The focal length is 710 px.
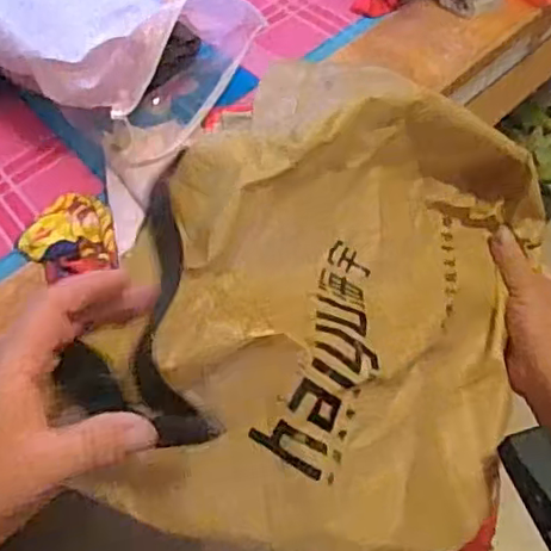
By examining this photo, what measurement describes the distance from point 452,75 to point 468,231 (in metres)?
0.410

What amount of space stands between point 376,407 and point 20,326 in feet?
0.685

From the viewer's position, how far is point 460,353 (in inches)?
19.02

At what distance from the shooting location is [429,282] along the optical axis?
48.6 cm

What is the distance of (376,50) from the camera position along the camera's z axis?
85.2 centimetres

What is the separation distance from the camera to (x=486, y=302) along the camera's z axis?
0.501m

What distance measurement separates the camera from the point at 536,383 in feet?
1.626

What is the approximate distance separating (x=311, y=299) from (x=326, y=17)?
59.8 cm

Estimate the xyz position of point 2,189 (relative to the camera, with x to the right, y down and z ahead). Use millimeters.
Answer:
(-302, -101, 810)

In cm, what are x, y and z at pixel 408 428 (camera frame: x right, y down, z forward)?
(8.2, 9.0, 45.5)

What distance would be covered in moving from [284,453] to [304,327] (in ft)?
0.222

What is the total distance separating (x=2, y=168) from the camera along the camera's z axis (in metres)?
0.823

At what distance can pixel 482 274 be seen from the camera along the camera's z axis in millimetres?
509

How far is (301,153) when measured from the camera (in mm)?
407

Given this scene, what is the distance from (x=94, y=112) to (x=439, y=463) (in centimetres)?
49.9

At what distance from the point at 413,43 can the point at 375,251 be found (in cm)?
48.2

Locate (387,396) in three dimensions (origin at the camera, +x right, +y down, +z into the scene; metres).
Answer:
(0.068, 0.070, 0.447)

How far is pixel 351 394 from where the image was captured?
428mm
